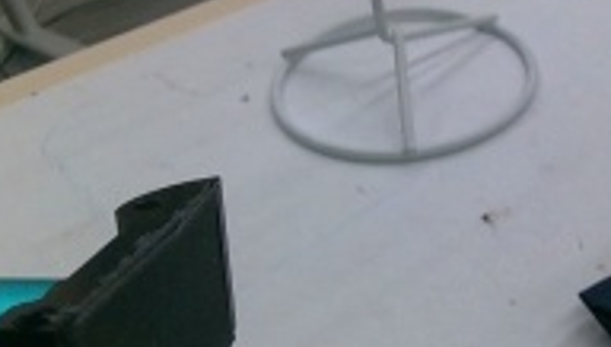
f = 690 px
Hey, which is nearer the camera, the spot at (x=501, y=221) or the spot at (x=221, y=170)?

The spot at (x=501, y=221)

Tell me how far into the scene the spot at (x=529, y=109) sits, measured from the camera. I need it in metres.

Around 0.322 m

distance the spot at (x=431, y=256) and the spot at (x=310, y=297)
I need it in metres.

Around 0.048 m

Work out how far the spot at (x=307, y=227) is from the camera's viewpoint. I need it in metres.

Around 0.291 m

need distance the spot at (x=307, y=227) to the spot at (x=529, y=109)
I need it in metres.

Around 0.123 m

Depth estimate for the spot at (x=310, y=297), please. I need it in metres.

Around 0.262 m

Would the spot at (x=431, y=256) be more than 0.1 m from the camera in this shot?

Yes

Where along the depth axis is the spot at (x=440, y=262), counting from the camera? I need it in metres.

Around 0.261 m

